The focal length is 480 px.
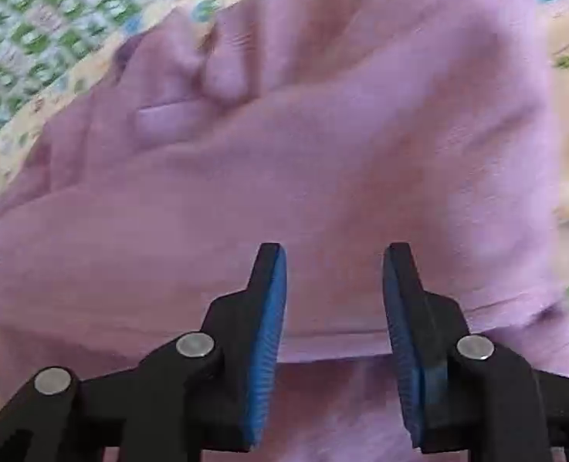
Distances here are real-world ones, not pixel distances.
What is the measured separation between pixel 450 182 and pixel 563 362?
0.241 ft

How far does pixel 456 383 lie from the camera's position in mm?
75

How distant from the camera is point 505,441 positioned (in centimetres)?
5.8

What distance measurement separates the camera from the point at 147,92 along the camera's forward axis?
1.068 feet

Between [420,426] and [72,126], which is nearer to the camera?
[420,426]

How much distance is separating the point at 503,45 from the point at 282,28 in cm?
13.9

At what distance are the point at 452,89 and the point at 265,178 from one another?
3.41 inches

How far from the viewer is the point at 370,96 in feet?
0.595

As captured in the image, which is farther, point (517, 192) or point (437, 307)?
point (517, 192)

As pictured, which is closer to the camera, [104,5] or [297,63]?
[297,63]

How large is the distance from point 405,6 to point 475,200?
3.69 inches

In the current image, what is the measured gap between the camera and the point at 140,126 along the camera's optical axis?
328mm

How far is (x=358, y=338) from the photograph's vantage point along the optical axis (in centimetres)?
16.0

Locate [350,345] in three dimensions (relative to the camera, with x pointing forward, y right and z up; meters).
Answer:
(0.162, 0.022, -0.041)

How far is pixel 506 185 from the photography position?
143mm

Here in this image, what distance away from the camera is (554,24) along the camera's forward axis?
170 millimetres

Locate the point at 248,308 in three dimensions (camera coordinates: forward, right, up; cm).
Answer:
(9.7, -0.7, -1.6)

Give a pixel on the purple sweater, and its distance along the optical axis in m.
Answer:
(306, 150), 0.195 m
